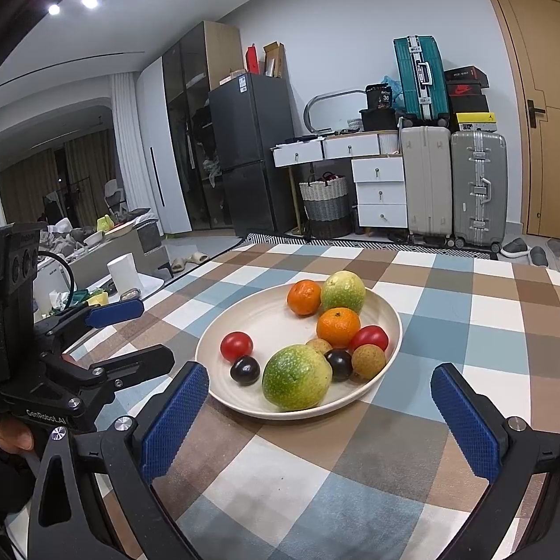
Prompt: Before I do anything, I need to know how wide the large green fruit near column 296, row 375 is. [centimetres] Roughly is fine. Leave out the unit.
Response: 5

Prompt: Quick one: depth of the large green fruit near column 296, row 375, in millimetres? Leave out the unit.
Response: 174

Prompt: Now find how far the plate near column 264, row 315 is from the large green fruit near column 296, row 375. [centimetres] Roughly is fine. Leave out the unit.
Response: 16

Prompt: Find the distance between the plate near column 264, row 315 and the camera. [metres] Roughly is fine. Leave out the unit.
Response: 0.32

